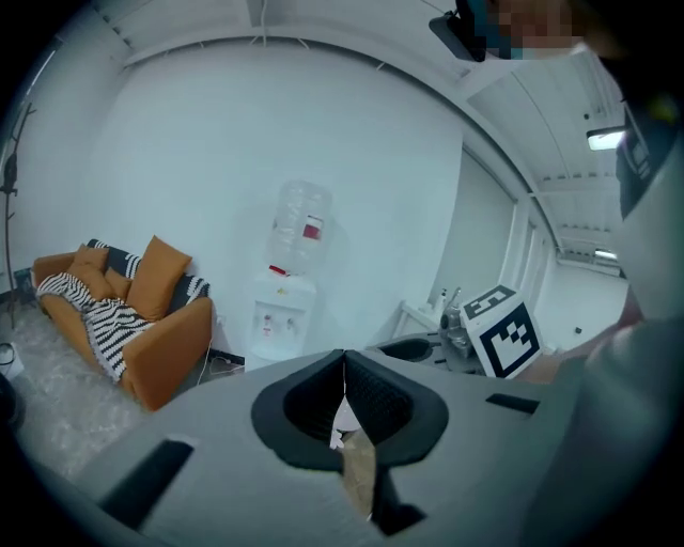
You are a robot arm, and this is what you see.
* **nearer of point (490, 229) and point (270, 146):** point (270, 146)
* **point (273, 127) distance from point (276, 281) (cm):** 102
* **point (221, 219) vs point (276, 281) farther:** point (221, 219)
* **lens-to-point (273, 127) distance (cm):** 81
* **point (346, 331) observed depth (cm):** 118
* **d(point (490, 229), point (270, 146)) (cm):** 241
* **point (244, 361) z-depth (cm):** 105
